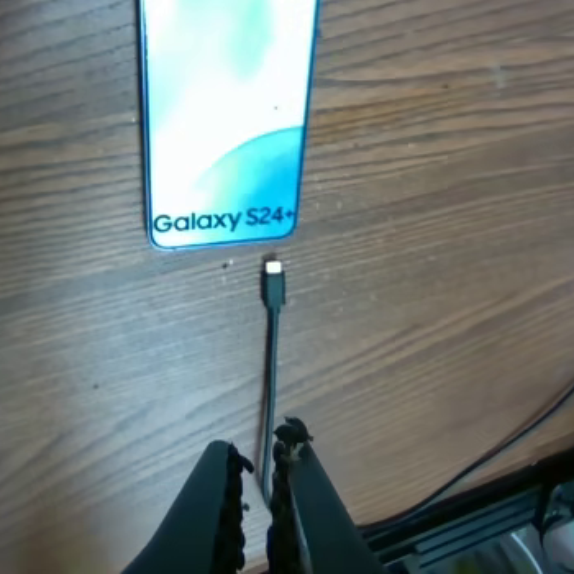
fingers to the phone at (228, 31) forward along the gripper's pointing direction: 17.1 cm
